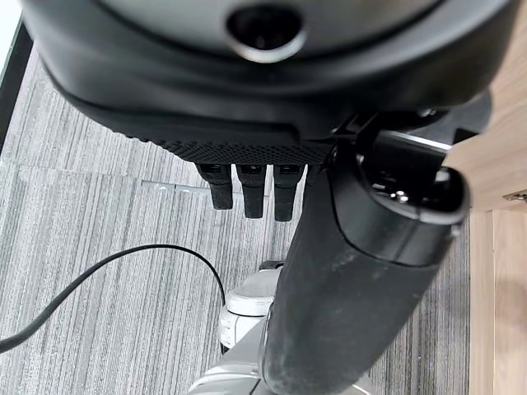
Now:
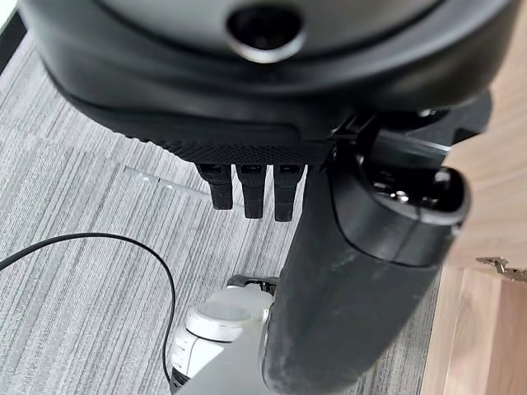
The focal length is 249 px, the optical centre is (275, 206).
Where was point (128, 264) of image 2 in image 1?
[164, 270]
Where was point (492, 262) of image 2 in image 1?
[520, 196]
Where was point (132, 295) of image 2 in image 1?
[174, 298]
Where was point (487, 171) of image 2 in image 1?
[496, 103]
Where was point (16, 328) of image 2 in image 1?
[78, 347]
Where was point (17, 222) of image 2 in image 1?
[57, 251]
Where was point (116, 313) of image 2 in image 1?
[164, 316]
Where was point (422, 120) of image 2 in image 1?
on the gripper
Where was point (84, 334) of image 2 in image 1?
[139, 341]
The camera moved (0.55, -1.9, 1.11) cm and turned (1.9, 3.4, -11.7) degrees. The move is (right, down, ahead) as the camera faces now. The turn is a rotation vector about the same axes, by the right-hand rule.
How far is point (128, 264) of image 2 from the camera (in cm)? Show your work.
Same point in image 1: (164, 270)
Lens distortion: small
Corrected for the turn = (164, 270) rotated by (-1.9, -3.4, 11.7) degrees = (133, 255)
Parallax in y = 255 - 264 = -9 px, too small to triangulate
Depth ≈ 54.8 cm
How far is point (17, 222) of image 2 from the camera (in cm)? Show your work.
Same point in image 1: (57, 251)
Lens distortion: small
Corrected for the turn = (57, 251) rotated by (-1.9, -3.4, 11.7) degrees = (23, 213)
Parallax in y = 213 - 222 = -9 px, too small to triangulate
Depth ≈ 51.8 cm
